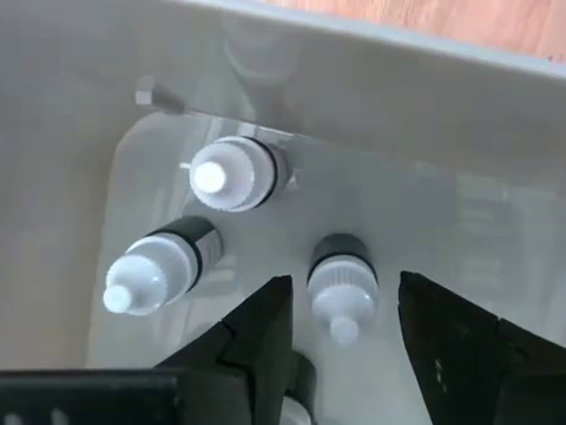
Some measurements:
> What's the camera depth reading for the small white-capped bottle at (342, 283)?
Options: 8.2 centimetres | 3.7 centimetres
8.2 centimetres
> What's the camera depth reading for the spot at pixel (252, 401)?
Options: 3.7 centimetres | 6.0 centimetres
6.0 centimetres
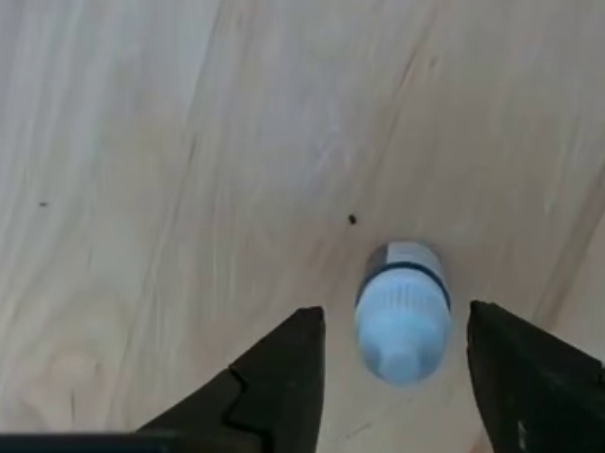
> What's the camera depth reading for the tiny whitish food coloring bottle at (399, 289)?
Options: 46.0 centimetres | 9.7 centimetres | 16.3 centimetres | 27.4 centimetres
9.7 centimetres
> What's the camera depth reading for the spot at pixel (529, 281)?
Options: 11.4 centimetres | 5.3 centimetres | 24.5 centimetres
11.4 centimetres
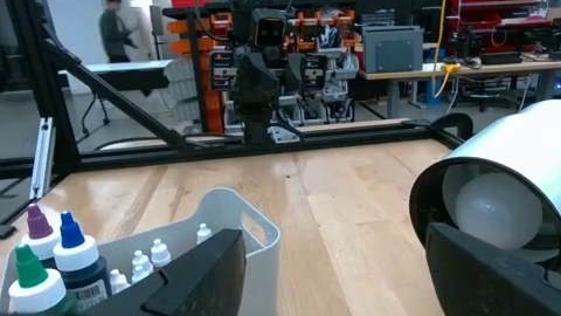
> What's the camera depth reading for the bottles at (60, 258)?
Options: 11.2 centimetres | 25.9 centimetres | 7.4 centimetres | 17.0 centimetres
25.9 centimetres
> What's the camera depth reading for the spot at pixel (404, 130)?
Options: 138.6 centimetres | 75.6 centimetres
75.6 centimetres
